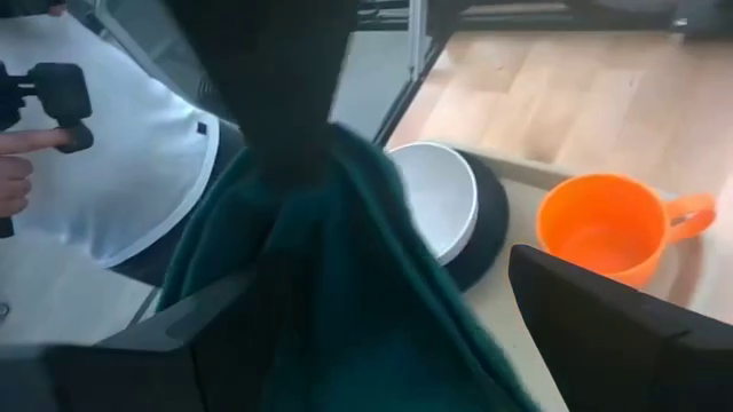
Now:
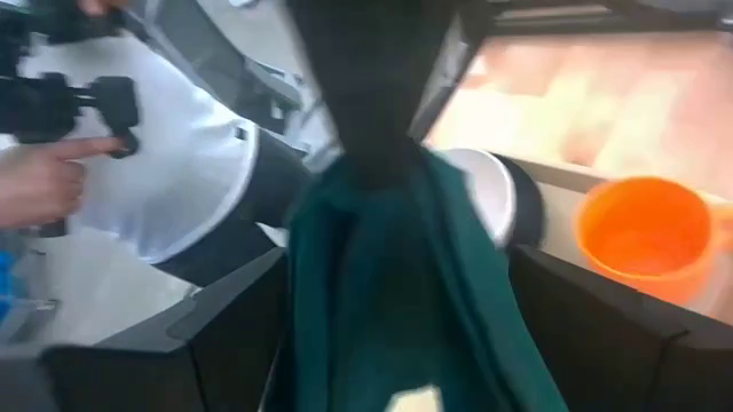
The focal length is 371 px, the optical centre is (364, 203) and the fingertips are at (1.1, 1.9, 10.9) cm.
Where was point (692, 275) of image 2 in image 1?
[646, 270]
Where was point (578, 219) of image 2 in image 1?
[540, 217]
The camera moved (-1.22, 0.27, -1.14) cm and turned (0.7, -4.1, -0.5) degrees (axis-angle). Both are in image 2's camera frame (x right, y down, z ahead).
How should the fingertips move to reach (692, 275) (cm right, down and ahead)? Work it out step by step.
Match in image 1: (646, 270)
Lens distortion: small
Corrected for the turn = (646, 270) rotated by (-0.7, 4.1, 0.5) degrees = (690, 282)
Shift in y = 282 - 275 = 7 px, too small to triangulate
Depth: about 25.0 cm
Right of the camera: about 22.4 cm
Down from the camera: about 4.9 cm
Offset = (right, down, depth) - fingertips = (22.4, 4.9, 25.0) - (1.1, 1.9, 10.9) = (21.3, 3.0, 14.1) cm
Between the fingers? no
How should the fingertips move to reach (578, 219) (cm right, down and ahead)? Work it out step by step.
Match in image 1: (540, 217)
Lens distortion: small
Corrected for the turn = (540, 217) rotated by (-0.7, 4.1, 0.5) degrees = (574, 224)
Shift in y = 224 - 219 = 5 px, too small to triangulate
Depth: about 30.8 cm
Right of the camera = (x - centre x) * depth / focal length = (578 - 364) * 30.8 / 371 = 17.8 cm
Down from the camera = (y - centre y) * depth / focal length = (219 - 203) * 30.8 / 371 = 1.3 cm
Offset = (right, down, depth) - fingertips = (17.8, 1.3, 30.8) - (1.1, 1.9, 10.9) = (16.7, -0.6, 19.9) cm
Between the fingers? no
